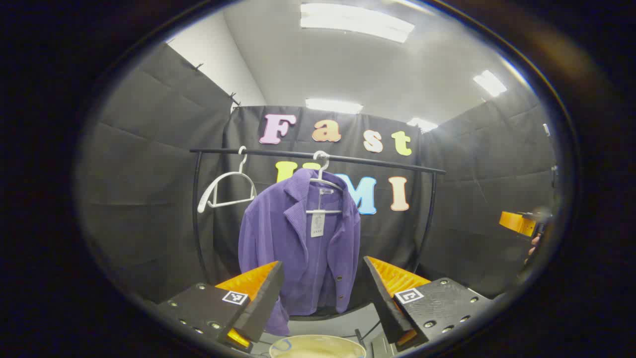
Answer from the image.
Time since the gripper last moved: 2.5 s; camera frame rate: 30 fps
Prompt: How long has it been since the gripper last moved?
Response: 2.5 seconds

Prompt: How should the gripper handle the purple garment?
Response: Grip it gently, without pulling the fabric.

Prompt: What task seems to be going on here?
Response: The gripper seems to be handling a garment on a clothes rack.

Prompt: Give me the depth of the spot at (293,70). In cm, please.
Response: About 188.5 centimetres.

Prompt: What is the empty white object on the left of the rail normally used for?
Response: It is used for hanging up clothes.

Prompt: What's the distance to the black rail near (361,160) from the camera position (cm)?
Response: About 49.1 centimetres.

Prompt: please estimate depth for the purple corduroy jacket near (303,243)
In cm, please.
Response: About 34.5 centimetres.

